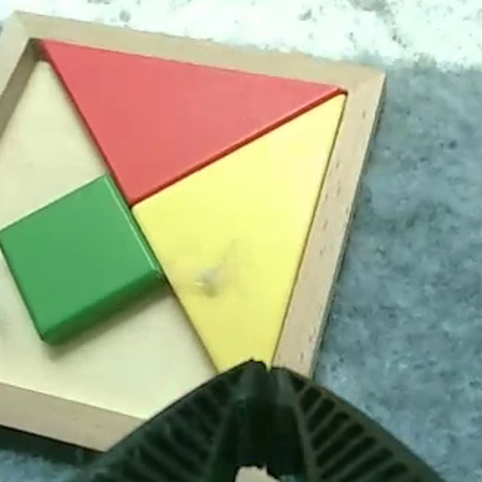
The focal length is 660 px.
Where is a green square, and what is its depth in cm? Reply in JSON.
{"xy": [78, 256], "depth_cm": 17.3}
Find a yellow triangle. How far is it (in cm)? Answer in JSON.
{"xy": [225, 229], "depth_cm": 17.4}
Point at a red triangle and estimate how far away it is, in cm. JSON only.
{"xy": [160, 116], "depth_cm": 18.9}
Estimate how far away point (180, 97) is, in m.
0.192
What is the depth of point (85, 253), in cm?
17.3
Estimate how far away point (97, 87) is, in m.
0.196
